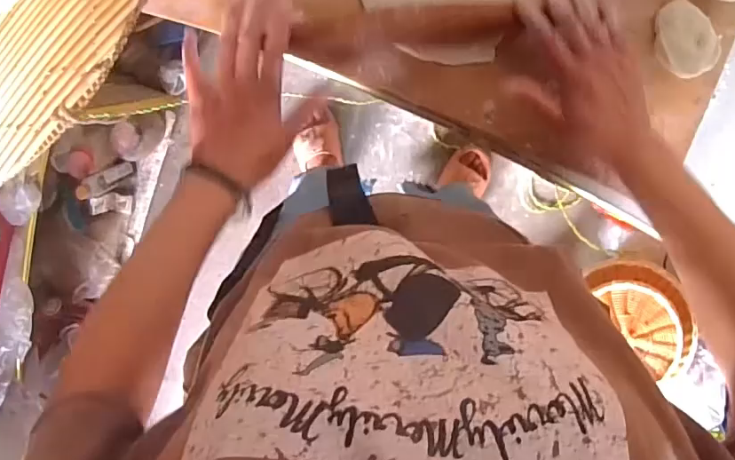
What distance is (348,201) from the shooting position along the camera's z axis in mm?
468

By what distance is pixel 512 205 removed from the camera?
137.9 cm

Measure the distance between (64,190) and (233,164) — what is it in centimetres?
126.7

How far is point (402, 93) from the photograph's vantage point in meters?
0.49

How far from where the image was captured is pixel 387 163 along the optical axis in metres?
1.37

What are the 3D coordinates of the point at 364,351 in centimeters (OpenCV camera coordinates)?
(-0.2, 5.3, 23.6)

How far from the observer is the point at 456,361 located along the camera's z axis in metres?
0.23

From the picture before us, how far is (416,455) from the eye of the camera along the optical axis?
189 millimetres

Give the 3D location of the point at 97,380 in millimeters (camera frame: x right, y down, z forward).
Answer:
(-174, 90, 307)

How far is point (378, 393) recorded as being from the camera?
0.21 m

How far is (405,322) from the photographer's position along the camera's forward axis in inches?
10.07

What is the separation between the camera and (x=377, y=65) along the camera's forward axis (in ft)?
1.55

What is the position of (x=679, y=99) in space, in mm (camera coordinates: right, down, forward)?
(292, -133, 451)
